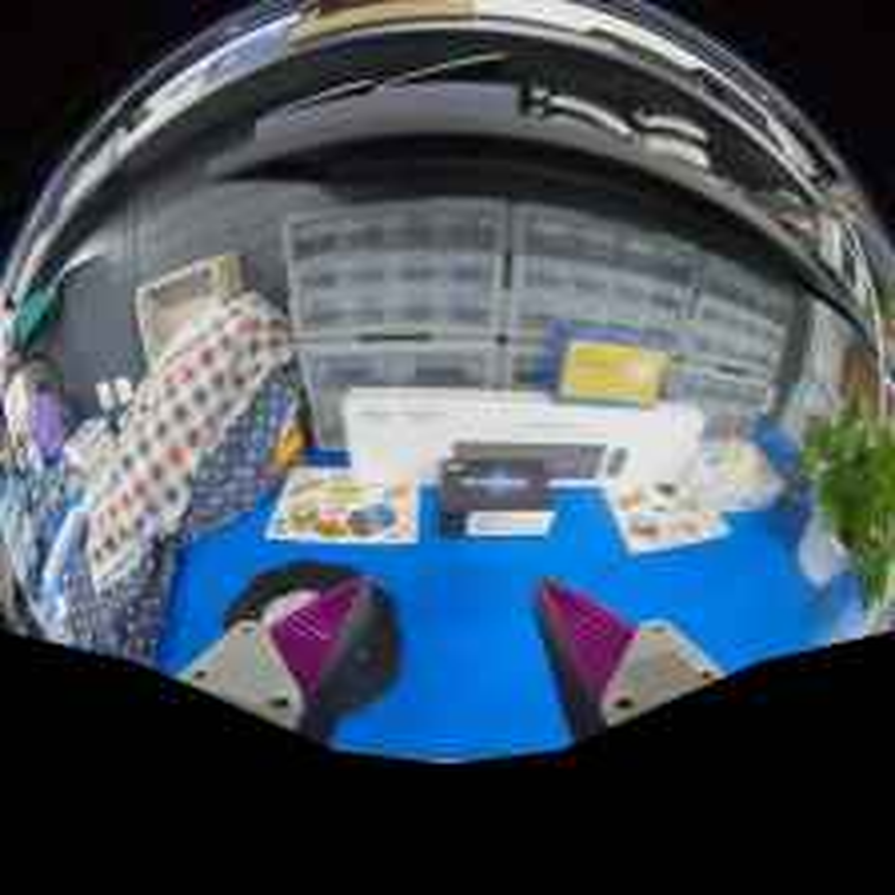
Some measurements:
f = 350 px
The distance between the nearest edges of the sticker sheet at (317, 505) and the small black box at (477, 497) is 0.030 metres.
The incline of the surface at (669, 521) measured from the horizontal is 1 degree.
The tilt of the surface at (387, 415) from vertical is 5 degrees.
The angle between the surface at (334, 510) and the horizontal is 1 degree.
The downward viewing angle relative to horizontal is 37 degrees.
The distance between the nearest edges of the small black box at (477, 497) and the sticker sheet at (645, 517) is 0.111 metres.
